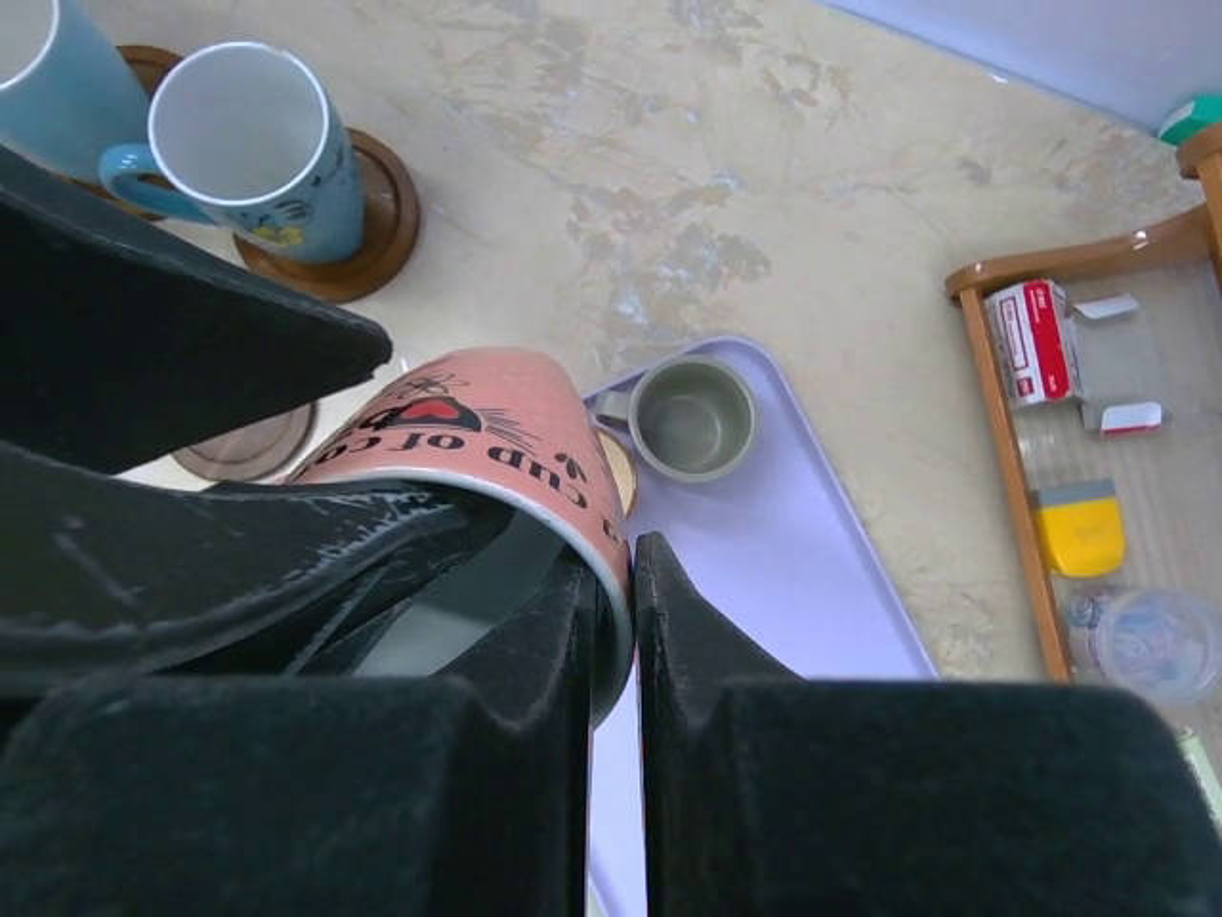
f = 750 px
What size is the box at (1033, 329) along its longest edge? -> 69 mm.
How far away does the pinkish-red cup at (489, 421) sit from the point where this was shot? -> 129 mm.
Tell me the width of the box at (1033, 329) in the real world. -> 41 mm.
At what distance from the camera does the lavender tray at (770, 539) appear? -> 434 mm.
